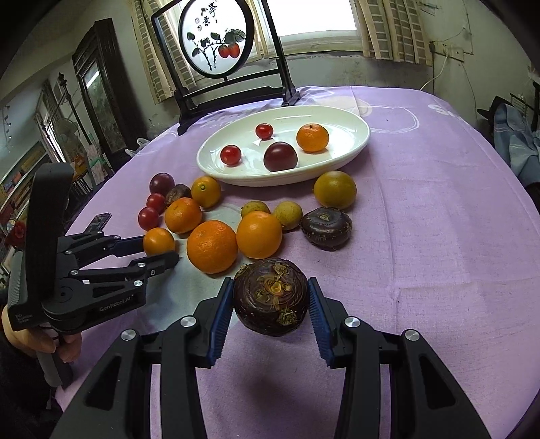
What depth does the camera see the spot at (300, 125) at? 337 mm
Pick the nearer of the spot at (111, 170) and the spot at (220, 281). the spot at (220, 281)
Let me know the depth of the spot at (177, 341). 61 mm
